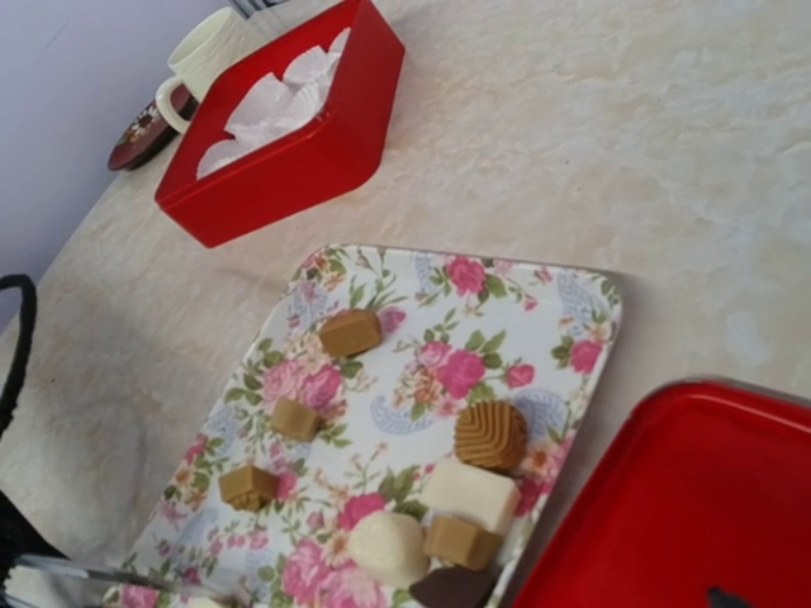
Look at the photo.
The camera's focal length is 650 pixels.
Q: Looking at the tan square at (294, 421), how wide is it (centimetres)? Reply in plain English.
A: A gripper closing on the tan square at (294, 421) needs an opening of about 2.3 cm.
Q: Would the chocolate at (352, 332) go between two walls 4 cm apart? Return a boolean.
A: True
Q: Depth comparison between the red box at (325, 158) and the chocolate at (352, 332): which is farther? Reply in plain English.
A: Of the red box at (325, 158) and the chocolate at (352, 332), the more remote from the camera is the red box.
